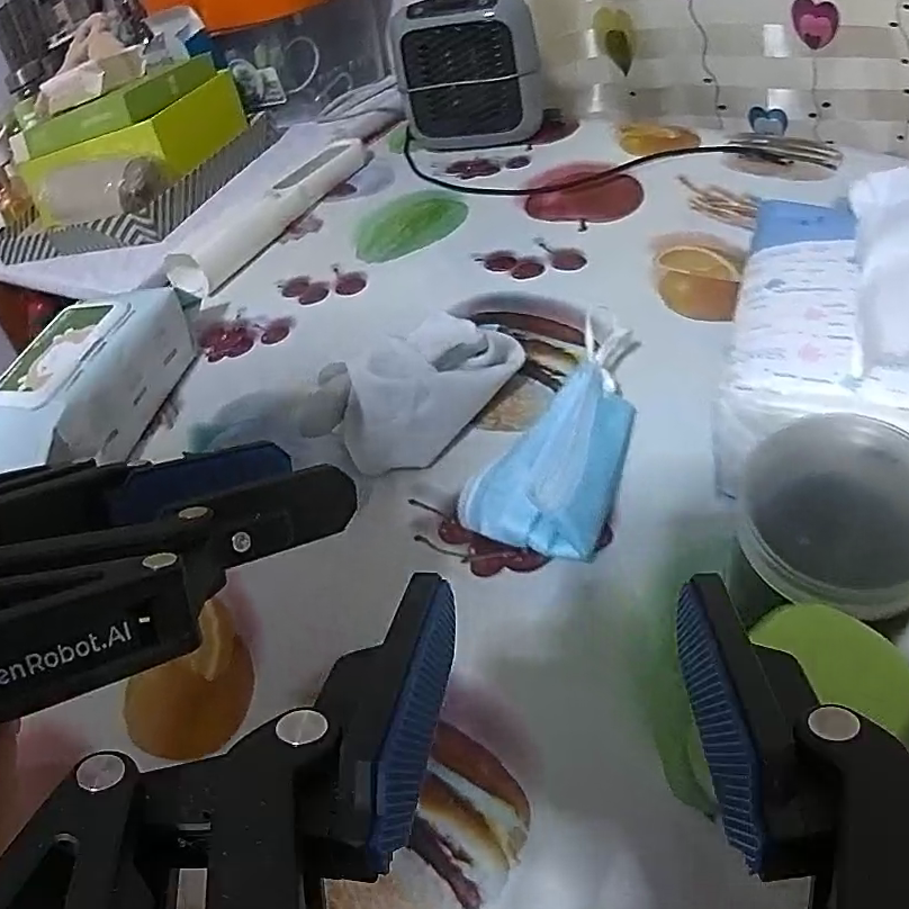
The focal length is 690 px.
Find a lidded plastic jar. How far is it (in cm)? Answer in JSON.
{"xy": [843, 511], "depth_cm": 18.5}
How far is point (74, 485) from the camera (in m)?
0.162
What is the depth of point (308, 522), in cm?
17.2
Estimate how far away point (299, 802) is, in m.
0.067
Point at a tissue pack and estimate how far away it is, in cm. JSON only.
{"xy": [843, 315], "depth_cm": 22.6}
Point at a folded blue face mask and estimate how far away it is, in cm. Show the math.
Location: (557, 469)
Endpoints: (524, 432), (613, 511)
Span in the image = sqrt((613 - 524)**2 + (511 - 432)**2) = 119 px
Actual span ~ 4.6 cm
Distance = focal length * actual span / span in the image = 690 * 4.6 / 119 = 26.7 cm
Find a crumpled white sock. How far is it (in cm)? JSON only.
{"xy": [414, 386], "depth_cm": 27.4}
